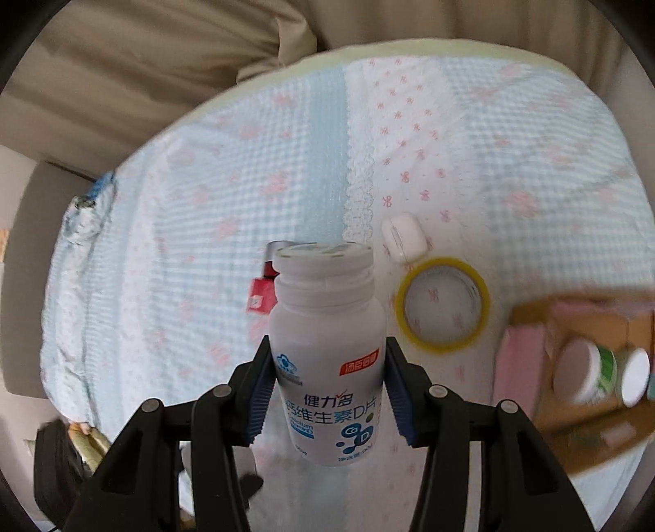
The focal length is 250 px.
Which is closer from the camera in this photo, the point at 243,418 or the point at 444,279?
the point at 243,418

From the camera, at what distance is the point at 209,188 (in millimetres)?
404

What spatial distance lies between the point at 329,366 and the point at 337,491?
29.3 cm

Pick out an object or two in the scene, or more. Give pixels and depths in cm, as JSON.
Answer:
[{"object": "white earbud case", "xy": [403, 237], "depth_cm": 26.8}]

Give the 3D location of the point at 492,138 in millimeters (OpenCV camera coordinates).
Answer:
(226, -194, 248)

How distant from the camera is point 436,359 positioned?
0.800 feet

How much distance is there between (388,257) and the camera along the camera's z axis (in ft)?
0.92

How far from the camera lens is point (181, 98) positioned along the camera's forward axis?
1.738 ft

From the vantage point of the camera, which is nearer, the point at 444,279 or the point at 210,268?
the point at 444,279

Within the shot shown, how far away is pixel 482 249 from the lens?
0.24 meters

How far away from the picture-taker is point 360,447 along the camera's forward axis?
0.10 m

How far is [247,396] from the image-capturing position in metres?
0.07

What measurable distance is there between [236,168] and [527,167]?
455mm

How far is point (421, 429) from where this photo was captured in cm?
6.1

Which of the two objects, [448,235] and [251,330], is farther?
[251,330]

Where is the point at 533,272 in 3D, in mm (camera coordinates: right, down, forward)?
(234, -9, 215)

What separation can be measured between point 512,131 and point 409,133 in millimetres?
160

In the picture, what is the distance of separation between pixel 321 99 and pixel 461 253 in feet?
1.12
